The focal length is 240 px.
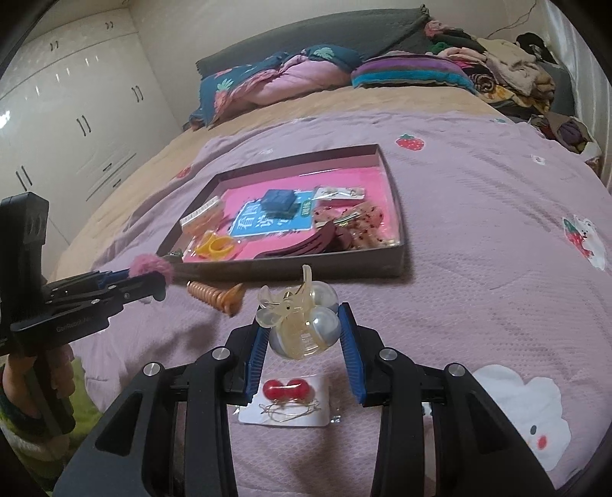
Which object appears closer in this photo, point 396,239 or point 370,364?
point 370,364

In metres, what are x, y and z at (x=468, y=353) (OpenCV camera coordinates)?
(0.125, 0.077, 0.134)

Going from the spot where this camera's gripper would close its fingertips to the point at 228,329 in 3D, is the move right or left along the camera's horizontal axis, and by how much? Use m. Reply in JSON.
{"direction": "left", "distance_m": 0.075}

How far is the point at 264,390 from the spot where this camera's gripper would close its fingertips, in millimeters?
77

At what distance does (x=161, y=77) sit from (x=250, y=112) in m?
2.021

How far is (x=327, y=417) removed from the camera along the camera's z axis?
13.6cm

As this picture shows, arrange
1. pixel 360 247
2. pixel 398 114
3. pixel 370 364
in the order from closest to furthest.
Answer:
pixel 370 364
pixel 360 247
pixel 398 114

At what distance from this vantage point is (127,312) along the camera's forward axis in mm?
270

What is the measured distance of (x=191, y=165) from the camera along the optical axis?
0.564 meters

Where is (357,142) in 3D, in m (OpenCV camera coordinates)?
(0.108, -0.219, 0.427)

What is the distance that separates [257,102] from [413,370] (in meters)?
1.423

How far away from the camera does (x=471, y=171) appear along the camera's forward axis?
0.276 meters

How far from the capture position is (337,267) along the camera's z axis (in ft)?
0.682

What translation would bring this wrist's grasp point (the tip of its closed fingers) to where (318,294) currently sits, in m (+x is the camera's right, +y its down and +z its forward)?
(0.006, -0.015, -0.014)

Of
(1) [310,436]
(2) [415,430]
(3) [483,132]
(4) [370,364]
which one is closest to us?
(2) [415,430]

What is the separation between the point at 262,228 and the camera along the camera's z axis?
12.26 inches

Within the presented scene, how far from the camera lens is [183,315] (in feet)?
0.793

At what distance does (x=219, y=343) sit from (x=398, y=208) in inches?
8.61

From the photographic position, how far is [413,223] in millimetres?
243

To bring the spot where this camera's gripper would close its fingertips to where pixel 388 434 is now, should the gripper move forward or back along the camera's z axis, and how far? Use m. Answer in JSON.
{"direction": "back", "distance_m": 0.087}

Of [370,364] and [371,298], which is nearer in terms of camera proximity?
[370,364]

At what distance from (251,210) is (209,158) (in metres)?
0.362

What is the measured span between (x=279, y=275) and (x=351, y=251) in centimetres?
7.8

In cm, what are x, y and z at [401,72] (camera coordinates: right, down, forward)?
(45.7, -83.7, 79.4)

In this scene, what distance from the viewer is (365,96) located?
765mm

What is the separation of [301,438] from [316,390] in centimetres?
4.1
